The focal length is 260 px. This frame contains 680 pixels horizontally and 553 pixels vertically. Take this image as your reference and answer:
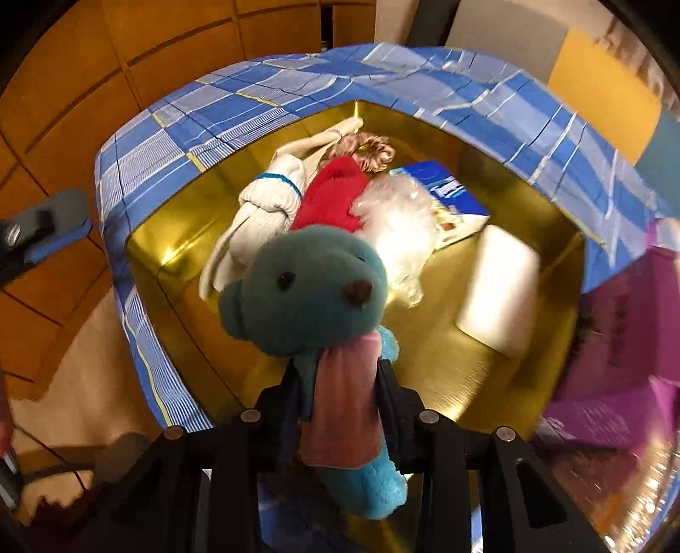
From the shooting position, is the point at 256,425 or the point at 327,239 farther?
the point at 327,239

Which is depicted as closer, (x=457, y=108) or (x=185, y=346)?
(x=185, y=346)

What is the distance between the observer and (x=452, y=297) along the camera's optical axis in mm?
178

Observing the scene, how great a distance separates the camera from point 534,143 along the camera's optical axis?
31.9cm

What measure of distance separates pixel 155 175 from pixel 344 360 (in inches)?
13.83

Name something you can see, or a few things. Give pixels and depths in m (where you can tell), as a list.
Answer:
- tissue pack (451, 187): 0.181 m
- crinkly clear bag (400, 221)
- teal plush bear (306, 294): 0.093 m
- white block (497, 289): 0.157 m
- gold tray (446, 366): 0.158 m
- scrunchie (370, 149): 0.212 m

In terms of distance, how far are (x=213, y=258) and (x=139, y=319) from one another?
103mm

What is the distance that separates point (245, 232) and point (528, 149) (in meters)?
0.412

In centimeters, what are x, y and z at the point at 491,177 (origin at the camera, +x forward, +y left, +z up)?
(19.4, -14.3, 11.2)

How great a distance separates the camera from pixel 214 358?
0.163 metres

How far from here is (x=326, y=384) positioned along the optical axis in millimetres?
98

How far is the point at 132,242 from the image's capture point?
151 millimetres

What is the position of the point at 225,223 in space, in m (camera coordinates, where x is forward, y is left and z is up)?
(0.208, 0.098, 0.065)

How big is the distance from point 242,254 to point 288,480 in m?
0.147

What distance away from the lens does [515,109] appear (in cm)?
32.3

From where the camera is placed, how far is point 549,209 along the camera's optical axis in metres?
0.165

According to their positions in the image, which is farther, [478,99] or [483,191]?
[478,99]

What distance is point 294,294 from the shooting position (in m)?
0.094
